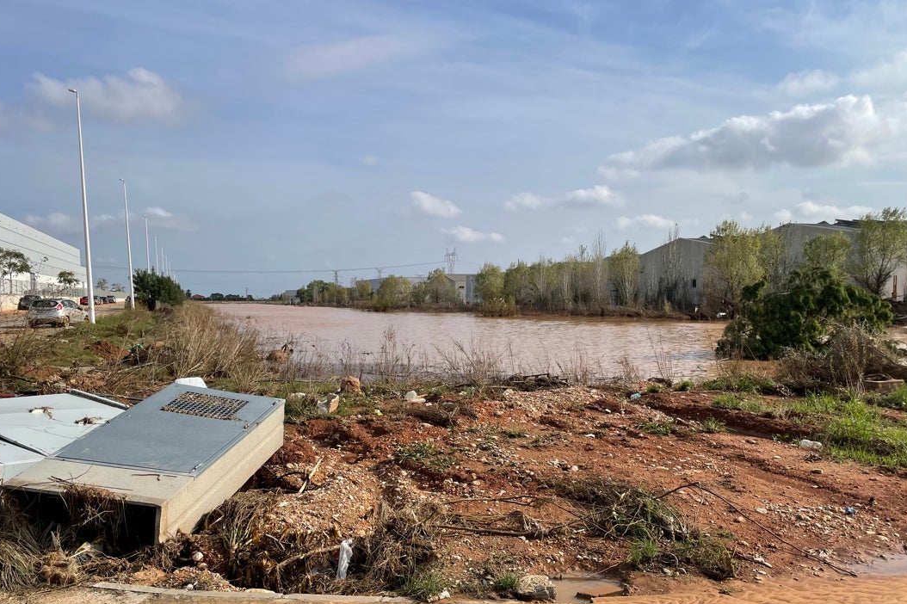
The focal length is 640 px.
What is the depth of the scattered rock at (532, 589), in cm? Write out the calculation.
Edge pixels: (514, 592), (555, 592)
Physical size ~ 30.0 cm
Apparent size = 555 - 514 = 41 px
Depth = focal length * physical size / apparent size = 640 * 30.0 / 41 = 468.3 cm
